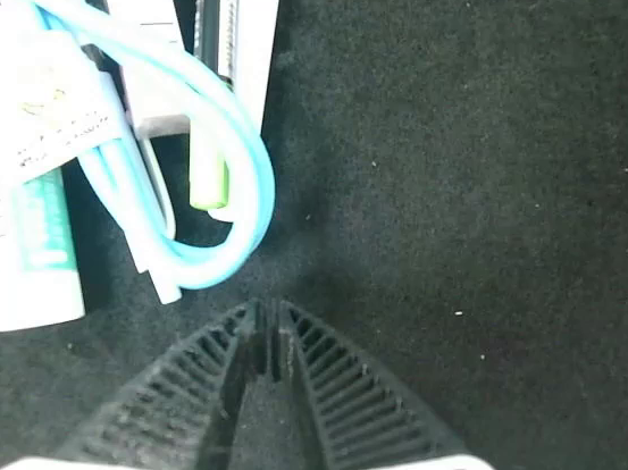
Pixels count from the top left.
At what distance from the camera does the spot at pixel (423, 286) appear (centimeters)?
16.4 centimeters

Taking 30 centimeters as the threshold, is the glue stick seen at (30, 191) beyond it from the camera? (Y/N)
N

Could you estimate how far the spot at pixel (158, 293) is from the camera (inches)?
6.0 inches

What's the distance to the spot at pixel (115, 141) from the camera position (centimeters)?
14.6 centimeters

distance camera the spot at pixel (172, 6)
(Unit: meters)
0.150 meters

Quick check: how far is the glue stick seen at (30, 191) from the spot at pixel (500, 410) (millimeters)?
156 millimeters

